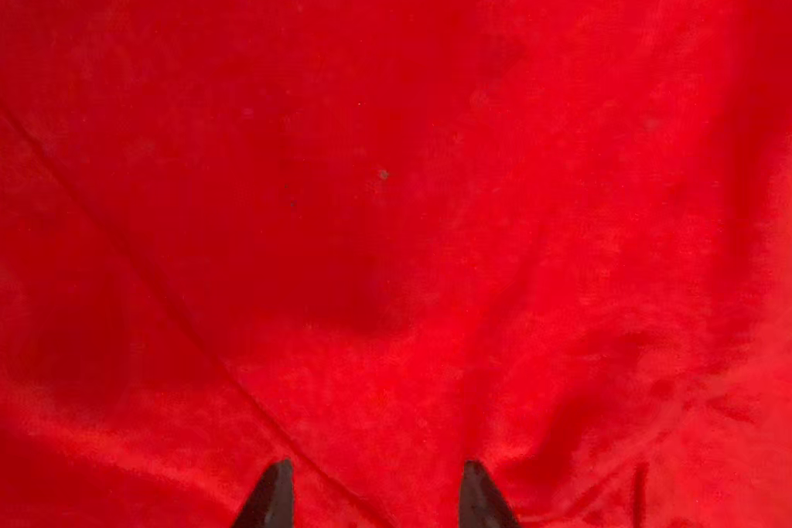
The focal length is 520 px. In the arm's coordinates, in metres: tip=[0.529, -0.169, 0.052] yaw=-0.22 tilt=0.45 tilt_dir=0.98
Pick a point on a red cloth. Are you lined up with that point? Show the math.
Red cloth: at (256, 101)
Going straight down, the gripper lands at: (346, 413)
Offset right in the image ~ -0.020 m
Offset up in the image ~ 0.069 m
Image right, in the arm's axes = (cos(yaw), sin(yaw)) = (cos(-0.22), sin(-0.22)) = (0.976, -0.218)
Image up, in the arm's axes = (-sin(yaw), cos(yaw)) = (0.218, 0.976)
Move = offset right * image right + offset up * image up = -0.020 * (0.976, -0.218) + 0.069 * (0.218, 0.976) = (-0.004, 0.072) m
Goal = tip + move = (0.529, -0.169) + (-0.004, 0.072) = (0.525, -0.097) m
Length of the move = sqrt((-0.004)**2 + 0.072**2) = 0.072 m
Lined up (within 0.02 m)? 0.072 >= 0.02, so no
